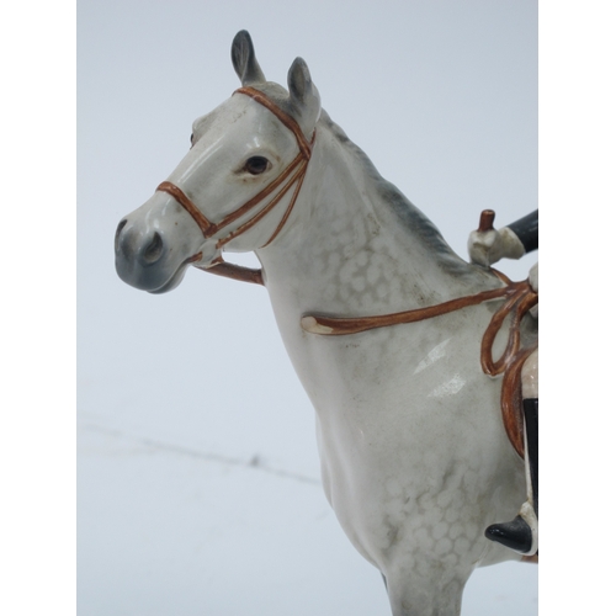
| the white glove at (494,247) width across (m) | 0.01 |
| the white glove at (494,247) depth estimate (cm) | 35 |
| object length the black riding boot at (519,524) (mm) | 37 |
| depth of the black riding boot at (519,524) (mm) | 315 |
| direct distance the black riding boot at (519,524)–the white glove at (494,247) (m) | 0.08 |
